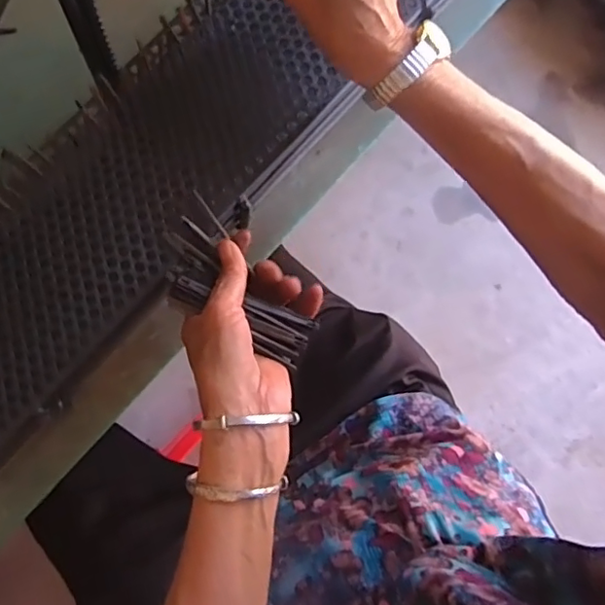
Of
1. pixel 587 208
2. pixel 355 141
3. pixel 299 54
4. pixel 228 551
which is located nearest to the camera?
pixel 228 551

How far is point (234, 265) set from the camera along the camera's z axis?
0.381m

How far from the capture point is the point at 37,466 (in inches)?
17.65

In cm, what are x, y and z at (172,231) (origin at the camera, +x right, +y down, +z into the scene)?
(-9.7, -5.3, 39.7)

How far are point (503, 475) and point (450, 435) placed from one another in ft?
0.168

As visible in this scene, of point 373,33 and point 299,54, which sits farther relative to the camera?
point 299,54

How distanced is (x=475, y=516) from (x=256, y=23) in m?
0.410

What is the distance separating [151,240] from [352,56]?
189 mm

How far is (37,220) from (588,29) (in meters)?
1.324

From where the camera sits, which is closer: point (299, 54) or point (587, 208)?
point (587, 208)

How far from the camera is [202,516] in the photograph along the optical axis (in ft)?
1.072

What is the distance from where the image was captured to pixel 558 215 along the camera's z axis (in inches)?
14.79

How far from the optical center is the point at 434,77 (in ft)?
1.175

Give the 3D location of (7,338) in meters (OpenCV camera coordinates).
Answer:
(-0.215, 0.026, 0.377)

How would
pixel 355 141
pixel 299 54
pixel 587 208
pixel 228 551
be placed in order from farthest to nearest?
pixel 355 141, pixel 299 54, pixel 587 208, pixel 228 551

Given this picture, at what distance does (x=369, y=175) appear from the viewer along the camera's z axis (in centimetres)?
112.9

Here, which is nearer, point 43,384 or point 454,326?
point 43,384

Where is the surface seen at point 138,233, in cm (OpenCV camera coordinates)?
(-12.4, -5.3, 40.0)

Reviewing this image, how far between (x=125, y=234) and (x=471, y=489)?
1.089ft

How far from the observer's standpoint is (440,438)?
51.9 cm

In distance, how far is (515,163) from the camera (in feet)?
1.218

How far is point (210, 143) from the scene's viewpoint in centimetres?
41.1

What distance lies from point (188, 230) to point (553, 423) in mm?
1022
